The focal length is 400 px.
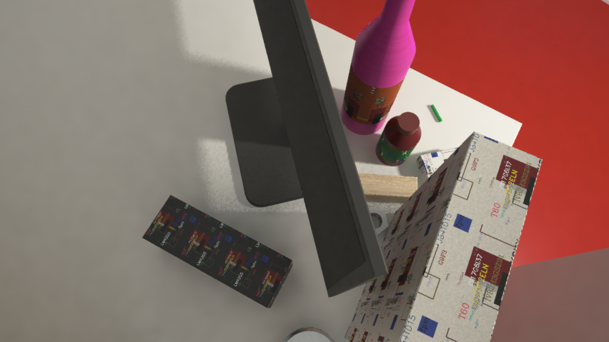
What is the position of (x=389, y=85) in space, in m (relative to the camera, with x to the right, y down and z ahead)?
(0.110, -0.111, 0.523)

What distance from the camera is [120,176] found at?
64.0cm

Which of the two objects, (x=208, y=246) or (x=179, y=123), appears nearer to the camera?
(x=208, y=246)

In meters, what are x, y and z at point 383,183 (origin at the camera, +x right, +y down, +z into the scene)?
(0.118, 0.019, 0.602)

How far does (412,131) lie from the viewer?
1.811ft

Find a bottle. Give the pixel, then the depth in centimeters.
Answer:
[398,139], 57.3 centimeters

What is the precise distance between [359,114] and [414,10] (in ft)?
4.620

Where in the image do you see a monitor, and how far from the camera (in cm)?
(314,142), 30.0 cm

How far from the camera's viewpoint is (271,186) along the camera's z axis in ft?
2.058

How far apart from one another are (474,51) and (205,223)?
157.6 cm

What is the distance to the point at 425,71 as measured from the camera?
1694mm

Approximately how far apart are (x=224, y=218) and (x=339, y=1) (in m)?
1.480

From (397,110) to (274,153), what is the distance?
0.222m

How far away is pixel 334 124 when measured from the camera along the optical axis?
0.224 m

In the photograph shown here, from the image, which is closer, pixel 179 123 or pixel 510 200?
pixel 510 200

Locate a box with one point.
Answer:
[219, 250]

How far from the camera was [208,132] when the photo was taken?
0.667 metres

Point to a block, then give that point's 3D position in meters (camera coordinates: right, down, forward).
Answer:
[388,187], at (0.125, 0.024, 0.601)

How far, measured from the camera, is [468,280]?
29.8 cm

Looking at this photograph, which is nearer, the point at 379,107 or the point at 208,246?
the point at 208,246

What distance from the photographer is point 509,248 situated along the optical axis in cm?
30.6
